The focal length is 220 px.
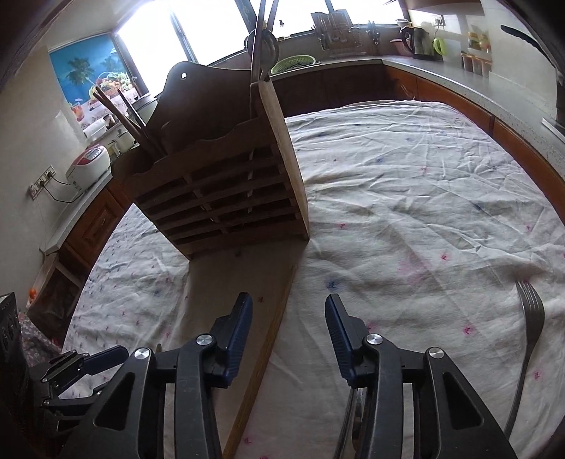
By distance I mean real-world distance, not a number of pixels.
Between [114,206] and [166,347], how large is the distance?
1079mm

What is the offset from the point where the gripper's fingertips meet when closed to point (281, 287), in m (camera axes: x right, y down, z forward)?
(-0.006, 0.000, 0.044)

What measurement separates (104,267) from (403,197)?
0.475m

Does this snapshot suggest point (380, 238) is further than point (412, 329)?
Yes

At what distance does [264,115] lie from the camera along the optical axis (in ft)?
0.376

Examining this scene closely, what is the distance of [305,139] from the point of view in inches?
13.12

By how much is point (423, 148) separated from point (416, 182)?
0.279 ft

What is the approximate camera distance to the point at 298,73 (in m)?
0.942

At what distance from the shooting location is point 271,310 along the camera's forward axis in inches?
6.41

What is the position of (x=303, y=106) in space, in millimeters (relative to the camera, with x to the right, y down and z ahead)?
(99, -806, 1108)

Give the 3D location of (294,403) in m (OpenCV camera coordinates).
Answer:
(0.005, 0.104, 0.113)

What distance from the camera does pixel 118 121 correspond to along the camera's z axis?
1208 mm

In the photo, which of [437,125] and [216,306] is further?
[437,125]

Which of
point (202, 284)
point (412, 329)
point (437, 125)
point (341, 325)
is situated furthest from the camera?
point (437, 125)

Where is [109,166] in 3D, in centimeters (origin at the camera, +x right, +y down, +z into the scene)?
(-112.6, -48.5, 97.2)

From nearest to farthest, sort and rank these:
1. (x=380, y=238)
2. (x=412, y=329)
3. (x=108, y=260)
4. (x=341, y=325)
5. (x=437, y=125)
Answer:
1. (x=341, y=325)
2. (x=412, y=329)
3. (x=380, y=238)
4. (x=437, y=125)
5. (x=108, y=260)

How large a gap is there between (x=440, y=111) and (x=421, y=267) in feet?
1.269

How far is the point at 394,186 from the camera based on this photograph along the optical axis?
207mm

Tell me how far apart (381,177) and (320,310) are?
16.2cm

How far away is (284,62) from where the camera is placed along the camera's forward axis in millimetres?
1127

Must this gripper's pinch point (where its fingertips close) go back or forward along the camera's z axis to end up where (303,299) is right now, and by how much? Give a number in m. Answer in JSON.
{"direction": "forward", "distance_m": 0.032}

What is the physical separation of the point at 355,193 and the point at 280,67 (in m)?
1.466

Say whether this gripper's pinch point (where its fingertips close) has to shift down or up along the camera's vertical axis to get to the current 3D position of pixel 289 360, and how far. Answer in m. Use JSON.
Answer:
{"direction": "down", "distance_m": 0.044}

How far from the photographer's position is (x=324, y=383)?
0.383ft

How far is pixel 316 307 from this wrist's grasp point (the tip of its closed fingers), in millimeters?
34

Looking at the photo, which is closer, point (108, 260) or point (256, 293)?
point (256, 293)

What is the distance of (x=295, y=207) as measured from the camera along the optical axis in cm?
17.2
